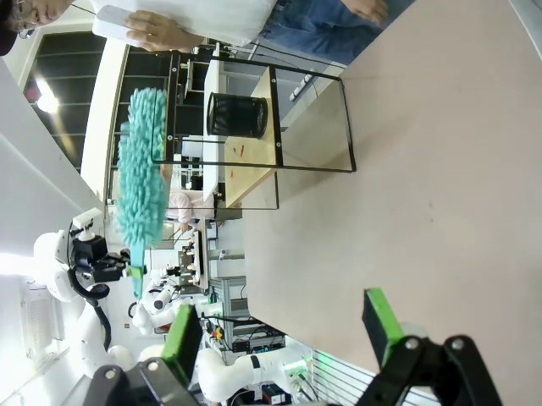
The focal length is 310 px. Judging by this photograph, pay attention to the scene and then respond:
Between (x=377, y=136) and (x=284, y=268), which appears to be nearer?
(x=377, y=136)

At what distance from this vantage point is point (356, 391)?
742 millimetres

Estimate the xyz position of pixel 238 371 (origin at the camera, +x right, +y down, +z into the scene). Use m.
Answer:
(-0.113, 0.555, 0.937)

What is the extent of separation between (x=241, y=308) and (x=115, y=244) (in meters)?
4.03

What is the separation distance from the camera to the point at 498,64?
0.849 ft

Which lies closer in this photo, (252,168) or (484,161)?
(484,161)

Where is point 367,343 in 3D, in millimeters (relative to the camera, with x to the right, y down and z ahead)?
(177, 249, 508)

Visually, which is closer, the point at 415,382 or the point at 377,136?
the point at 415,382

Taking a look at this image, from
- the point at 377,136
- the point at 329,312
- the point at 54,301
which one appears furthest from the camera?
the point at 54,301

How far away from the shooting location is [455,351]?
0.270ft

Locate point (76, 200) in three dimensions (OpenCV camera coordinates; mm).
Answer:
(-2851, -137, 3831)

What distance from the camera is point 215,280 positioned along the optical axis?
264.5 centimetres

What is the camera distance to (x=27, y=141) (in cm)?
221.1

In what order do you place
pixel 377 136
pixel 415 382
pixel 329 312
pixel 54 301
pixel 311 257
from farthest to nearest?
1. pixel 54 301
2. pixel 311 257
3. pixel 329 312
4. pixel 377 136
5. pixel 415 382

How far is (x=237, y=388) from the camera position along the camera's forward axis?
92.9 cm

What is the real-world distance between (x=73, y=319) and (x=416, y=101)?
175.50 inches

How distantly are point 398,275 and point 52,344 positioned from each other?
3.58 m

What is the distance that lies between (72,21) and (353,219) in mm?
6250

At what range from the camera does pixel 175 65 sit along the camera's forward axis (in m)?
0.47

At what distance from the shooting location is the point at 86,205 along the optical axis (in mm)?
4344

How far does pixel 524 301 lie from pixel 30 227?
341.8 centimetres

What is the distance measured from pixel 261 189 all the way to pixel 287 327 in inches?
18.66

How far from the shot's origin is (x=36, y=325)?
87.01 inches
